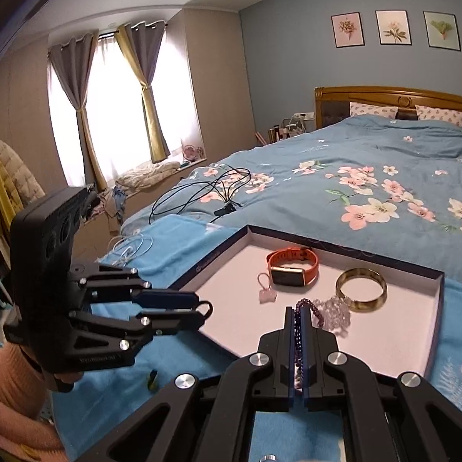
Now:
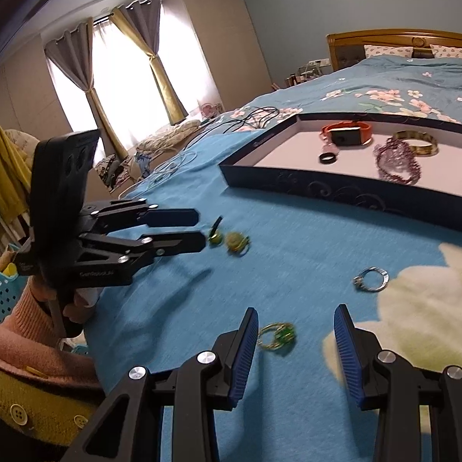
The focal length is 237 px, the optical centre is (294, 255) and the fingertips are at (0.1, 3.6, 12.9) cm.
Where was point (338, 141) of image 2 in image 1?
[280, 280]
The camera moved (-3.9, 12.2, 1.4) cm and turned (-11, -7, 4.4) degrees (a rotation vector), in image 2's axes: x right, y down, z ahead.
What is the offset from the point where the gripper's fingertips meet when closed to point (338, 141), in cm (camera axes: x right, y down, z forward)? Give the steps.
In image 1: (280, 280)
Lens distortion: too large to triangulate
Estimated depth ~ 27.8 cm
Right of the camera ~ 5.7 cm
Down from the camera ~ -14.8 cm
From the fingertips = (right, down, depth) - fingertips = (5.7, -14.8, 27.8) - (0.1, 3.6, 12.9) = (5.6, -18.4, 14.9) cm
Between the fingers? no
